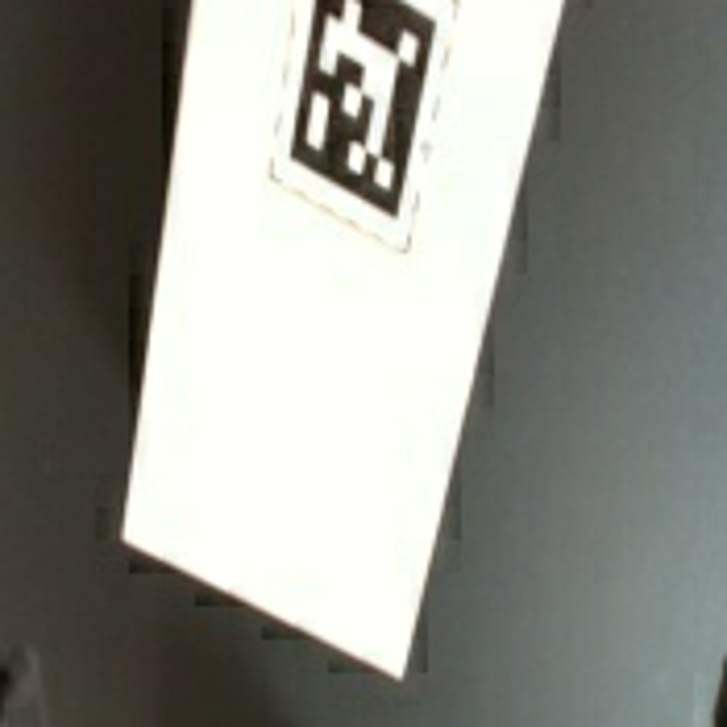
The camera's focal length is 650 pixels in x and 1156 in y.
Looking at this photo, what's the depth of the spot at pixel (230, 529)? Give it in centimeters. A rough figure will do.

It's 13 centimeters away.

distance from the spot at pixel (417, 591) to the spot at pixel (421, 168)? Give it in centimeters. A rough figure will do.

Around 5 centimeters.

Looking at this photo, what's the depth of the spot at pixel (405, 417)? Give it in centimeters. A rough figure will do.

Depth: 13 centimeters.

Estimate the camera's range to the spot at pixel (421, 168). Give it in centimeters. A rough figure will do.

Estimated at 12 centimeters.

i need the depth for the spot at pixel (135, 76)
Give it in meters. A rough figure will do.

I'd estimate 0.14 meters.

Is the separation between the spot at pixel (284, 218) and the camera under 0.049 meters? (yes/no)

No.

